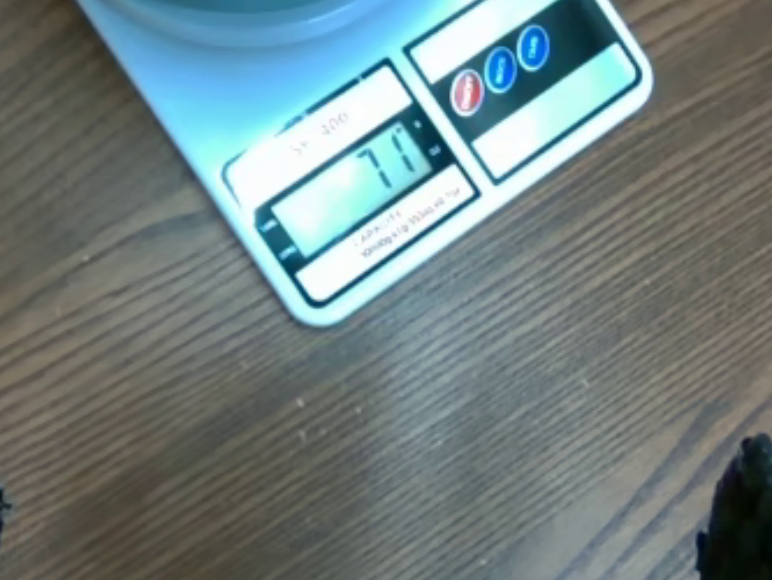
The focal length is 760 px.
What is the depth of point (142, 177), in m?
0.261
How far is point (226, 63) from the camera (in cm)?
24.5
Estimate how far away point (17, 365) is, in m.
0.248
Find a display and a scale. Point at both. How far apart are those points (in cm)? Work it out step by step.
Display: at (381, 165), depth ≈ 24.8 cm
Scale: at (372, 110), depth ≈ 24.9 cm
Offset in the image plane ≈ 1.9 cm
Depth offset = 24.9 − 24.8 = 0.1 cm
Distance = √(offset in the image plane² + depth offset²) = √(1.9² + 0.1²) = 1.9 cm
